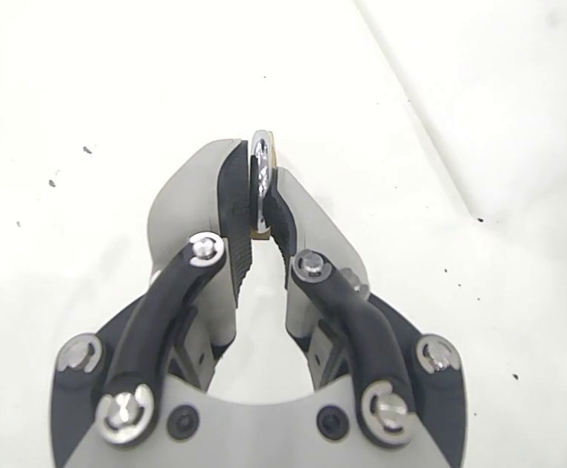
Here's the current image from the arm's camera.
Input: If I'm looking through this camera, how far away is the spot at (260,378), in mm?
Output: The depth is 186 mm.
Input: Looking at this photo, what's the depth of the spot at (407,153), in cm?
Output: The camera is 18.1 cm from the spot at (407,153).
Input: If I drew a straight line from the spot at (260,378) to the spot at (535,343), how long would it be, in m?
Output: Just about 0.145 m.
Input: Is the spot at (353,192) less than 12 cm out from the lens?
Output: no
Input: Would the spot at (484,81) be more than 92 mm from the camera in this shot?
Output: yes
